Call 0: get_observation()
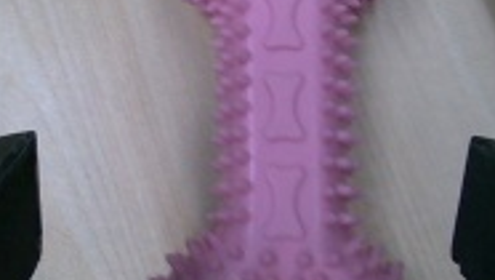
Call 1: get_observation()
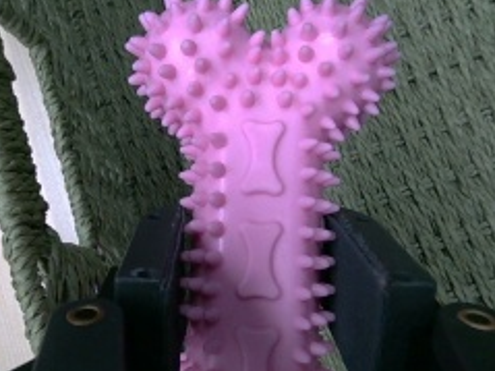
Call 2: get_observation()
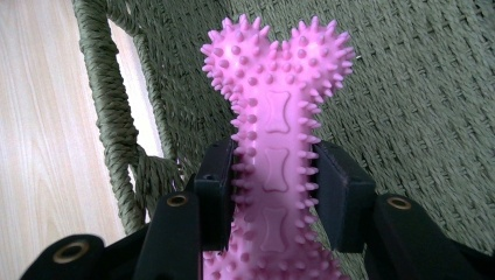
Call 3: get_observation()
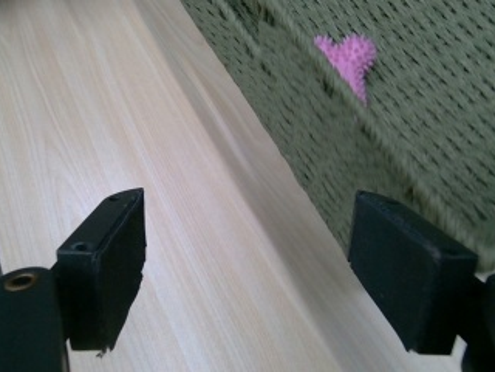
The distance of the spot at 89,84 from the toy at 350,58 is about 23 cm.
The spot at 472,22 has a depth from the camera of 30 cm.
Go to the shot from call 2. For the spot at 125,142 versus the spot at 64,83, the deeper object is the spot at 64,83.
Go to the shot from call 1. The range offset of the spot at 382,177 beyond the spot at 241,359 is 14 cm.
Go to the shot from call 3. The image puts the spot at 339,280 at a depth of 24 cm.
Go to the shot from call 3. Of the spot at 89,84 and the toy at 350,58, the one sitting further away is the spot at 89,84.
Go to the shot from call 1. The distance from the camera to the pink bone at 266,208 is 8 cm.
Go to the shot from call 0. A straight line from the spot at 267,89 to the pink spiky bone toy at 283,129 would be 1 cm long.
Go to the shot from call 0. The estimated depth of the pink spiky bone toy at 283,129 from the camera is 13 cm.
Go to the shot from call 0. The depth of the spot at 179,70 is 16 cm.
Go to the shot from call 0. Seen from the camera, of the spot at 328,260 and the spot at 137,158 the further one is the spot at 137,158.
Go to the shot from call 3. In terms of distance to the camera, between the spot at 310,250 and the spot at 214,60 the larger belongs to the spot at 214,60.
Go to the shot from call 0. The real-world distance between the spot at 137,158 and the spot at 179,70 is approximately 3 cm.
